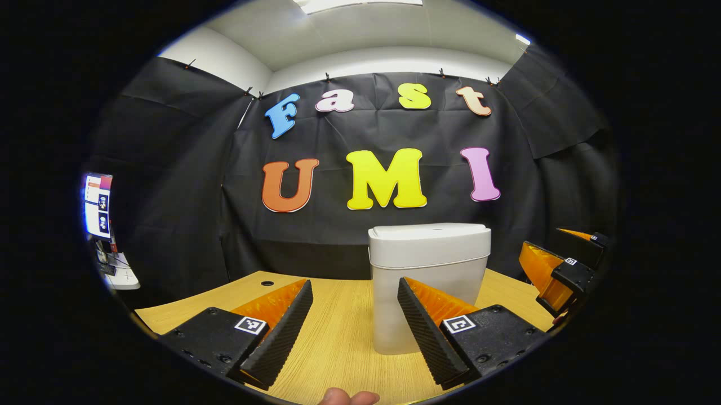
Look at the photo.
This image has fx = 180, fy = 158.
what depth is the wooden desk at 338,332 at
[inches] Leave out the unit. 12.5
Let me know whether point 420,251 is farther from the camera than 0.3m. no
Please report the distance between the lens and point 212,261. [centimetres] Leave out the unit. 61.3
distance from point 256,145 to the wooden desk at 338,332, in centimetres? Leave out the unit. 102.8
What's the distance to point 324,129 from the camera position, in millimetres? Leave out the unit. 812
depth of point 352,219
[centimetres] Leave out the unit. 71.1
